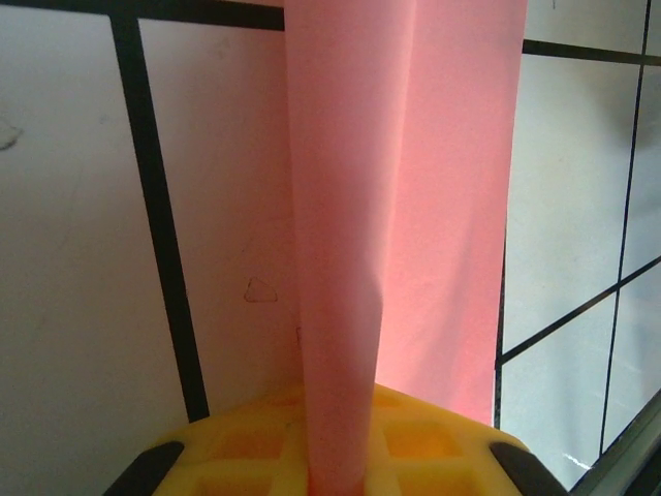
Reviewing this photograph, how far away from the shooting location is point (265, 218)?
0.260 feet

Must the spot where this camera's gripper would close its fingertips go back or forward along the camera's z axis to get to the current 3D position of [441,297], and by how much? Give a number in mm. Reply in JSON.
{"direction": "forward", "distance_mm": 20}

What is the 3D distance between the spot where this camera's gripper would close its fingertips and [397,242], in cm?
4.0

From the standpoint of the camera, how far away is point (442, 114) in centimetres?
10.2

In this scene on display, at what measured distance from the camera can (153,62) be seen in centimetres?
6.3

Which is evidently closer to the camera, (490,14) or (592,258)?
(490,14)

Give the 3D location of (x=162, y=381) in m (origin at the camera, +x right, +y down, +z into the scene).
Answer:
(-0.030, 0.023, 0.073)

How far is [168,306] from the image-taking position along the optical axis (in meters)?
0.07

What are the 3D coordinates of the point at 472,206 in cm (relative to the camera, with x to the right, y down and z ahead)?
(4.1, -1.2, 11.5)

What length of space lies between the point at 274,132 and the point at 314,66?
0.01m

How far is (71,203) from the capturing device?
0.06 meters

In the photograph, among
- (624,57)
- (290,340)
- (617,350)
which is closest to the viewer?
(290,340)

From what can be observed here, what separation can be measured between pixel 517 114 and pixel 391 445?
0.340ft

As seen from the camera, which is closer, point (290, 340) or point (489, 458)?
point (489, 458)

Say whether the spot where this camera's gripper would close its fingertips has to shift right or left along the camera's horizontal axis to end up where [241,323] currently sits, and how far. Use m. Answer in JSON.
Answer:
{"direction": "left", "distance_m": 0.018}

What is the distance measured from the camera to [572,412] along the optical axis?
0.614 feet

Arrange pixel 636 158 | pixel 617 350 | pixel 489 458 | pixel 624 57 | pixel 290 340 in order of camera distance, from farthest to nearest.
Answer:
pixel 617 350 → pixel 636 158 → pixel 624 57 → pixel 290 340 → pixel 489 458

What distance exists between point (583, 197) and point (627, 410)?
0.16 metres

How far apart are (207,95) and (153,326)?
0.04 metres

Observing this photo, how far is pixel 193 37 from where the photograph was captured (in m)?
0.07

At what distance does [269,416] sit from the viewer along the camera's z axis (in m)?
0.07

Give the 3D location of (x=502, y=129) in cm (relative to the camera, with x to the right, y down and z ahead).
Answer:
(5.0, -3.5, 11.7)

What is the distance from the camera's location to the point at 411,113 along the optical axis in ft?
0.31

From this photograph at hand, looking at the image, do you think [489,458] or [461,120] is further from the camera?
[461,120]

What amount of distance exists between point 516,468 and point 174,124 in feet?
0.24

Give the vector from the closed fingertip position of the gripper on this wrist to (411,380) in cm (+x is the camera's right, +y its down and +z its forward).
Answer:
(2.1, 0.2, 1.9)

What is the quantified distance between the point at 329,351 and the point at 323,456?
16 millimetres
